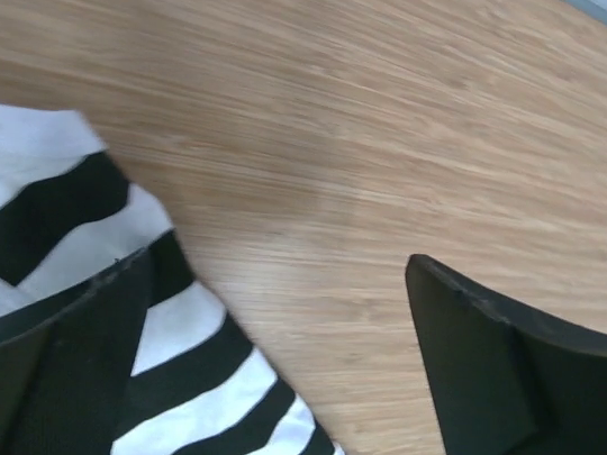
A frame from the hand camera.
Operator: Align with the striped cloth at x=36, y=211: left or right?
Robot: Left.
